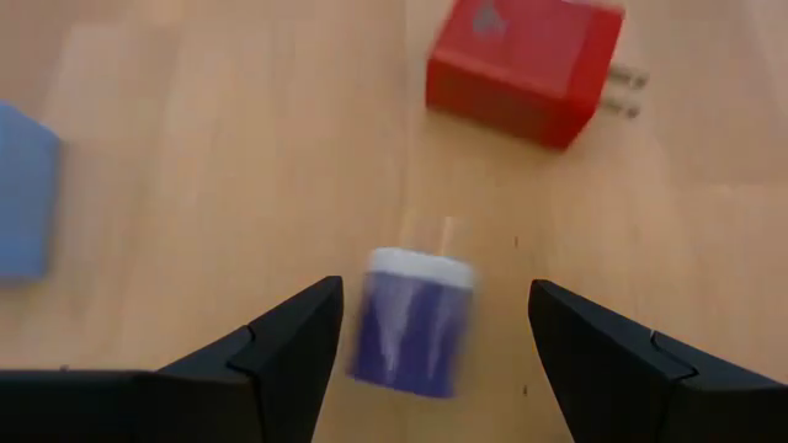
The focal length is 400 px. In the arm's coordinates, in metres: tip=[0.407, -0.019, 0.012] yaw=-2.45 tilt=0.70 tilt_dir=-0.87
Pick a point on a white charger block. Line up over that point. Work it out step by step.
White charger block: pixel (28, 140)
Going straight down, the gripper lands at: (430, 305)
Error right in the image ≈ -0.137 m
Error up in the image ≈ 0.055 m
Image right, in the arm's axes = (cos(yaw), sin(yaw)) = (cos(-2.45), sin(-2.45)) = (-0.770, -0.638)
Image up, in the arm's axes = (-sin(yaw), cos(yaw)) = (0.638, -0.770)
Move = error right · image right + error up · image up = -0.137 · (-0.770, -0.638) + 0.055 · (0.638, -0.770) = (0.141, 0.045) m
Goal = tip + move = (0.407, -0.019) + (0.141, 0.045) = (0.548, 0.026) m
Distance to move = √(0.141² + 0.045²) = 0.148 m
Lined up to begin with (within 0.02 m)? 0.148 ≥ 0.02, so no
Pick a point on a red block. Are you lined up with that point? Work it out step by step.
Red block: pixel (518, 67)
Going straight down, the gripper lands at: (430, 305)
Error right in the image ≈ 0.027 m
Error up in the image ≈ 0.067 m
Image right, in the arm's axes = (cos(yaw), sin(yaw)) = (cos(-2.45), sin(-2.45)) = (-0.770, -0.638)
Image up, in the arm's axes = (-sin(yaw), cos(yaw)) = (0.638, -0.770)
Move = error right · image right + error up · image up = 0.027 · (-0.770, -0.638) + 0.067 · (0.638, -0.770) = (0.022, -0.069) m
Goal = tip + move = (0.407, -0.019) + (0.022, -0.069) = (0.429, -0.088) m
Distance to move = √(0.022² + (-0.069)²) = 0.072 m
Lined up (within 0.02 m)? 0.072 ≥ 0.02, so no
